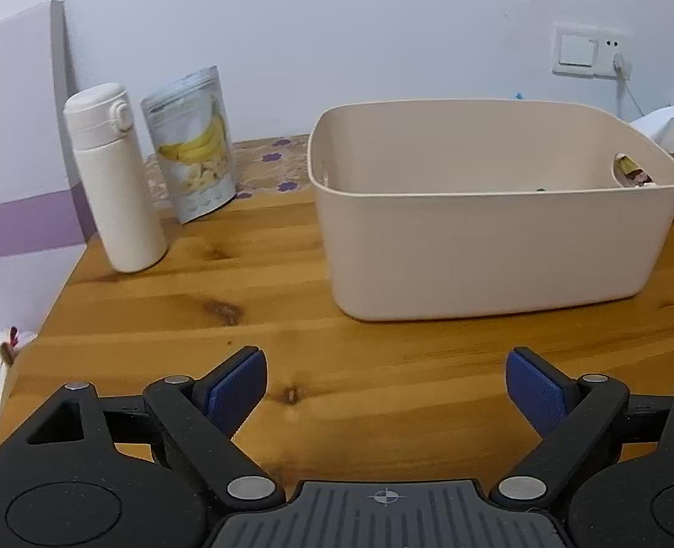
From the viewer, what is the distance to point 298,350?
1.117 feet

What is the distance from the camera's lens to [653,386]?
268 millimetres

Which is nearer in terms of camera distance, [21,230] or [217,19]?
[217,19]

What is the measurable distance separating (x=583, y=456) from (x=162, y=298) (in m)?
0.39

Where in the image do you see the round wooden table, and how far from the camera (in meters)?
(277, 334), 0.355 meters

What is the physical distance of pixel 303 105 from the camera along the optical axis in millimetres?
677

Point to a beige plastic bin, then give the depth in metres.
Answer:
(488,247), 0.289 metres

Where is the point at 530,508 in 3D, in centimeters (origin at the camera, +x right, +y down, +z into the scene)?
(2.7, 3.5, 5.7)

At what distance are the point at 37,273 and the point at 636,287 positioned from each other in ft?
2.73

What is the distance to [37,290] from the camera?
0.68m

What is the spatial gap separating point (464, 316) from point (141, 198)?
30.9cm

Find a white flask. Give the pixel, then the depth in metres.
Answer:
[113, 180], 0.376 metres

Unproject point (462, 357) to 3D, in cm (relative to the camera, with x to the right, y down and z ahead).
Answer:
(9.0, 6.1, 32.0)

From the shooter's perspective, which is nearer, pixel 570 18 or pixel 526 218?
pixel 526 218

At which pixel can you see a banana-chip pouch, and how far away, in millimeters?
(192, 141), 479 millimeters

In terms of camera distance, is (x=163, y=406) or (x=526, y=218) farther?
(x=526, y=218)

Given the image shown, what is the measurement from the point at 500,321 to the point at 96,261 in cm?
41.2

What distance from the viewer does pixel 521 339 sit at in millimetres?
325

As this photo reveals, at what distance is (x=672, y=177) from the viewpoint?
29.5 centimetres

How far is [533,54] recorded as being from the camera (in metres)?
0.64

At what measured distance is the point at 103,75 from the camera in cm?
61.2
